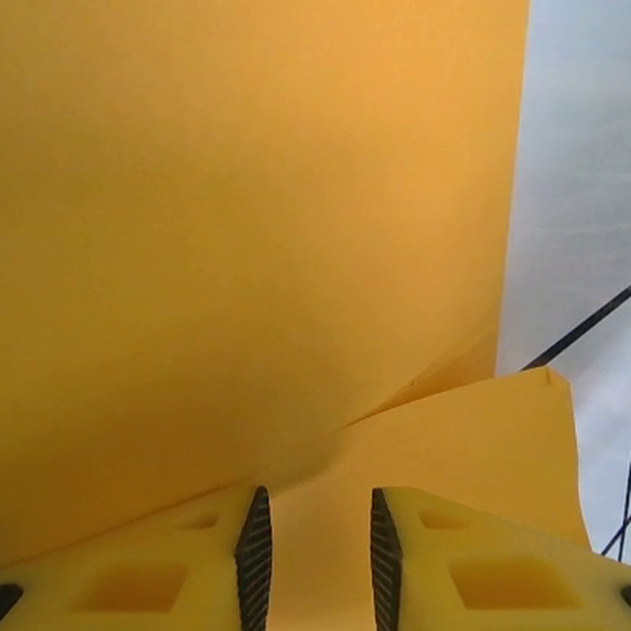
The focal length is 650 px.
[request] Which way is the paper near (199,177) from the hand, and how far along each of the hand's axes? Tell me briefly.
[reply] Looks like 14 millimetres left, 49 millimetres up and 4 millimetres forward.
